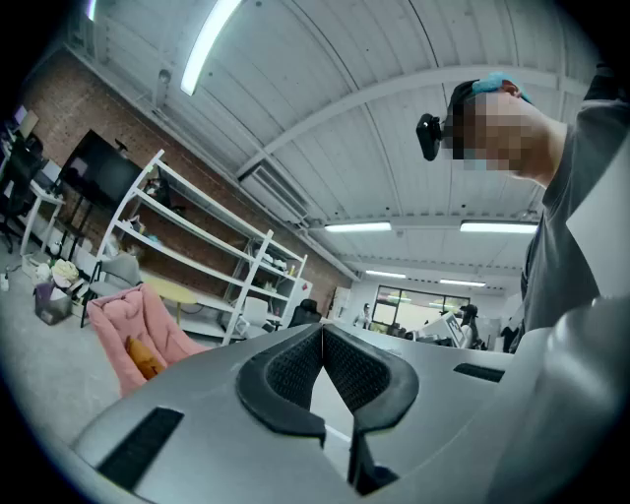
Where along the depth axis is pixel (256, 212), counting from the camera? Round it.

308 cm

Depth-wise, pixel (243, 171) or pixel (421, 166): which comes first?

Pixel (421, 166)

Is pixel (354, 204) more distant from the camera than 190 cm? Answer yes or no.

Yes

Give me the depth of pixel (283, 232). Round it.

369 cm

